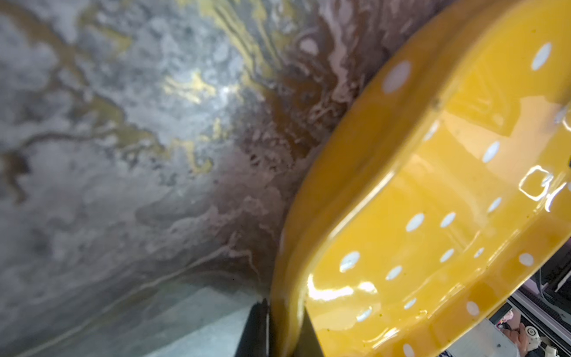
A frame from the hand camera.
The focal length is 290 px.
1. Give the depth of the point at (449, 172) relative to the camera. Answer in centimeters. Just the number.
11.5
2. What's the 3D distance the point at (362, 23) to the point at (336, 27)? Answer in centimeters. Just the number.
0.7
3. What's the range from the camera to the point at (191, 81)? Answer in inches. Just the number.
1.8
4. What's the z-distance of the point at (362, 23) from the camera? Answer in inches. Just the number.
2.4
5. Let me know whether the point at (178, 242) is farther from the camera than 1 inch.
yes
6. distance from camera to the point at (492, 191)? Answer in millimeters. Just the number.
144
